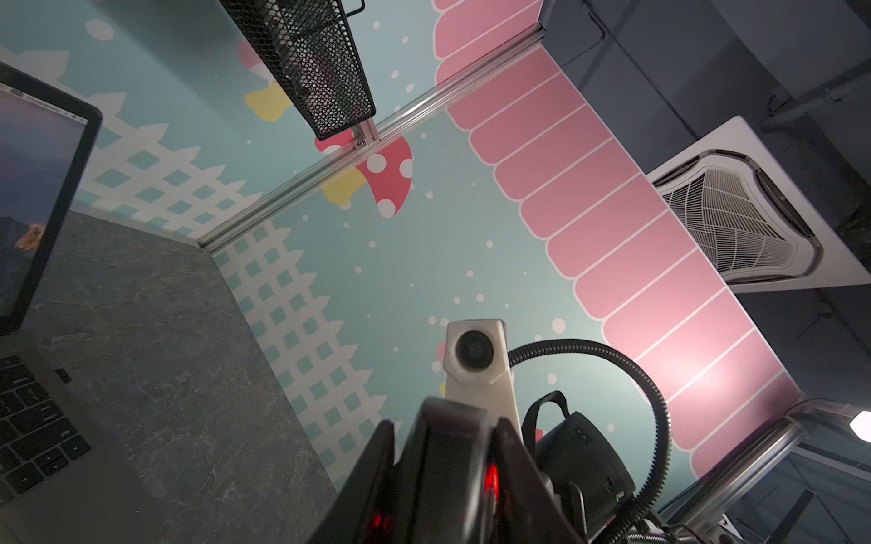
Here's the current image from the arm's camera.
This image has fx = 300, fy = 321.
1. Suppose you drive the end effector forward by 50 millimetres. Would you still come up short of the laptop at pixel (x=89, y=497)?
yes
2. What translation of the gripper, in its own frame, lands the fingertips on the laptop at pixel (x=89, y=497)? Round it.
30 centimetres left, 20 centimetres down and 9 centimetres forward
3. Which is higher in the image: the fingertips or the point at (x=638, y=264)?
the point at (x=638, y=264)
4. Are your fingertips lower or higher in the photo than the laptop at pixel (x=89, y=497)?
higher
